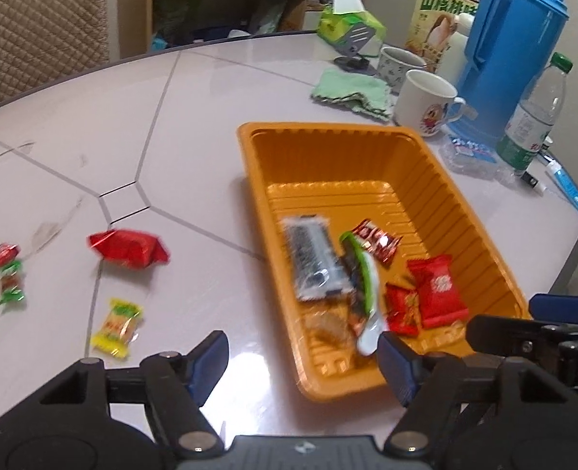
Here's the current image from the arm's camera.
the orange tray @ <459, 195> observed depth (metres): 0.345
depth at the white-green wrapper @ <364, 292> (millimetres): 293
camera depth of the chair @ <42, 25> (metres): 0.783
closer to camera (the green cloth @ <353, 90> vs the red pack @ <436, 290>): red pack
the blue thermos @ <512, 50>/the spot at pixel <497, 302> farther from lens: blue thermos @ <512, 50>
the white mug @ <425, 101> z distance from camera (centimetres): 47.7
